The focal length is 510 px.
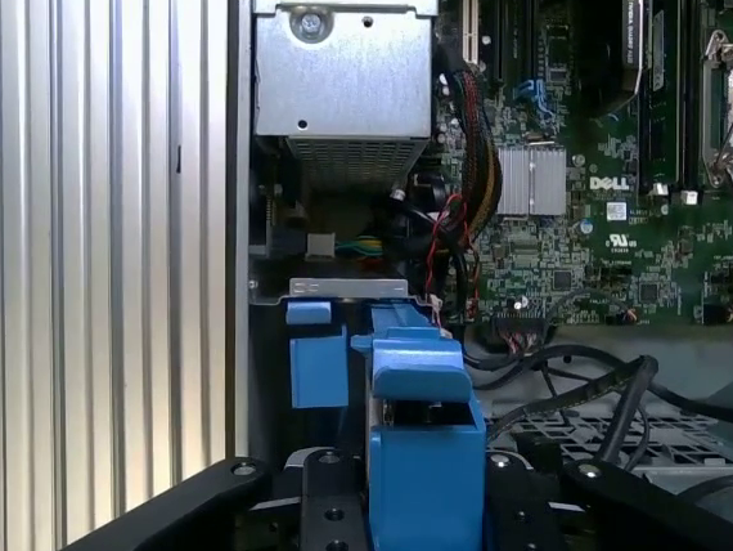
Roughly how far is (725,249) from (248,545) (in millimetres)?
361

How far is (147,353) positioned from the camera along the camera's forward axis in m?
0.340

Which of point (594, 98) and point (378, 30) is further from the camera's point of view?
point (594, 98)

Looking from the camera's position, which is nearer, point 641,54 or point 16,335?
point 641,54

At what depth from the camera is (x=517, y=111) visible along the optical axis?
328 millimetres

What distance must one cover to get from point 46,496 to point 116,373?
93 millimetres

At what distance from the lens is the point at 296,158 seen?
0.213m

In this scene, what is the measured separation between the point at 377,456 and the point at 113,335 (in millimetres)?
293

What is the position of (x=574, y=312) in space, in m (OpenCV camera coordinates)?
(0.135, 0.024, 0.333)

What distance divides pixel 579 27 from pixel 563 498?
0.311 meters

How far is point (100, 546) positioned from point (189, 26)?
0.346m

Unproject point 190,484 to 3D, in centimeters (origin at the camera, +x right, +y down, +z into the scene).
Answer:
(-3.6, 4.3, 10.3)

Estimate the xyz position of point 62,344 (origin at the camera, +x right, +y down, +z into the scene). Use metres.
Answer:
(-0.204, 0.046, 0.335)

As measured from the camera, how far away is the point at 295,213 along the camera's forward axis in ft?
0.739

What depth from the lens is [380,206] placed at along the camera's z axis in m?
0.303

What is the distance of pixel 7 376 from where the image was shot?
0.332 meters

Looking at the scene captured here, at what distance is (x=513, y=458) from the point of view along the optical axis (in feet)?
0.399

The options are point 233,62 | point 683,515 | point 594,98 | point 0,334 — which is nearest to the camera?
point 683,515

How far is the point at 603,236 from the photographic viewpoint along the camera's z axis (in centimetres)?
33.3

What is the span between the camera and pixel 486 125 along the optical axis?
0.259 metres

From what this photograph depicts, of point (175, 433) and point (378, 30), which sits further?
point (175, 433)

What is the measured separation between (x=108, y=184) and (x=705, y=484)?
1.239ft

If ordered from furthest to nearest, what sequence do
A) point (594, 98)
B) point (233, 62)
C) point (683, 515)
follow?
point (594, 98) → point (233, 62) → point (683, 515)
